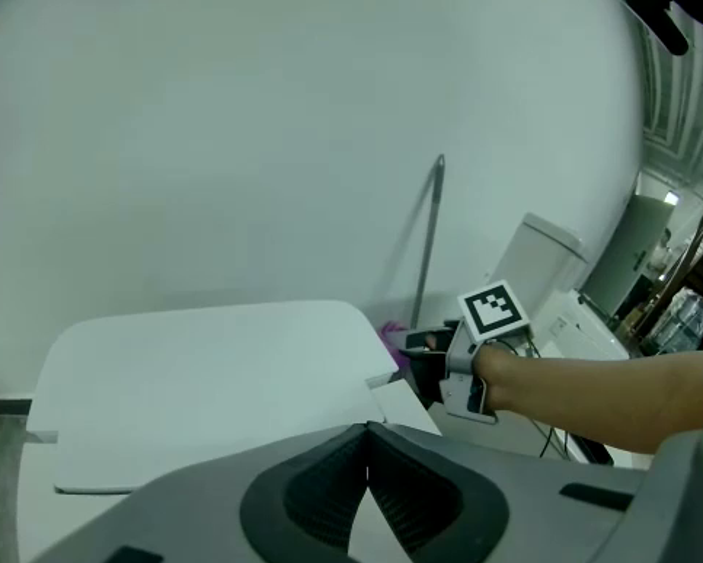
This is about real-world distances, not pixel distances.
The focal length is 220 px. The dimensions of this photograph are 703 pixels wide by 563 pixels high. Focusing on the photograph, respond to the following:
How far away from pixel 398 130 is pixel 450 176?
20.5 cm

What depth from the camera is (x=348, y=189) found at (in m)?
0.48

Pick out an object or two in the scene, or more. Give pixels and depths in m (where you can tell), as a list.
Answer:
- plain white wall (249, 118)
- flat white tank lid (201, 380): 0.175 m

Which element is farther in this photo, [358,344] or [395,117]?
[395,117]

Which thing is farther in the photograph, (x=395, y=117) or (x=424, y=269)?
(x=424, y=269)

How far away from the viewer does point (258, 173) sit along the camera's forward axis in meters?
0.40

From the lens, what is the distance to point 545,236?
33.6cm

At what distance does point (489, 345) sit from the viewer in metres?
0.21

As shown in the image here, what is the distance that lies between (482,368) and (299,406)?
195mm

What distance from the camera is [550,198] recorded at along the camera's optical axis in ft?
2.69

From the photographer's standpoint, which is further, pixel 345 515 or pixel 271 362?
pixel 271 362

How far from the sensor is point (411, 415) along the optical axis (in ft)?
0.67

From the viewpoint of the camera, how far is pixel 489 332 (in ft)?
0.67

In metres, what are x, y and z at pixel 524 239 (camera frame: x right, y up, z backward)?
(0.340, 0.095, -0.373)

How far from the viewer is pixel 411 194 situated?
0.55 meters

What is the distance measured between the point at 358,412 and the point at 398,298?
0.57m

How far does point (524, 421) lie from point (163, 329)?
25.17 inches

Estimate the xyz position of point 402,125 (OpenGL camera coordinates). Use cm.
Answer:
(10.9, 35.1, -44.7)
